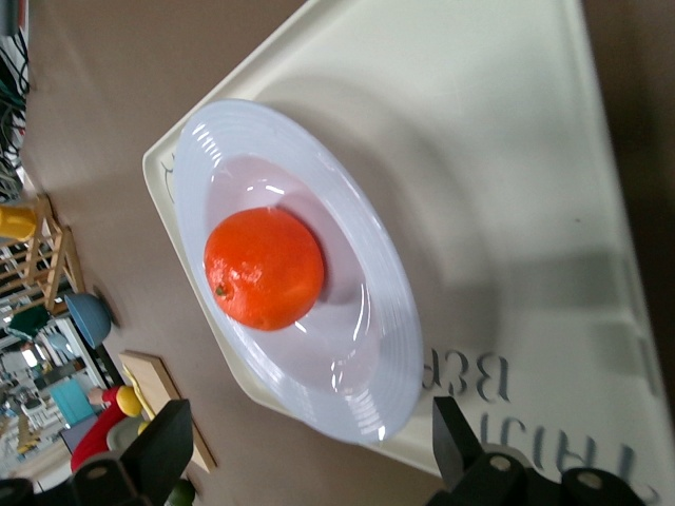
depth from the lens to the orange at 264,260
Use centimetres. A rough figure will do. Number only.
21
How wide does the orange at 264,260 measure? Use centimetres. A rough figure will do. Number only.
7
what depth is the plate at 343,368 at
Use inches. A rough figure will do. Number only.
11
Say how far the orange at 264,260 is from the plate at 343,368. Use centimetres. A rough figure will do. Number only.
10
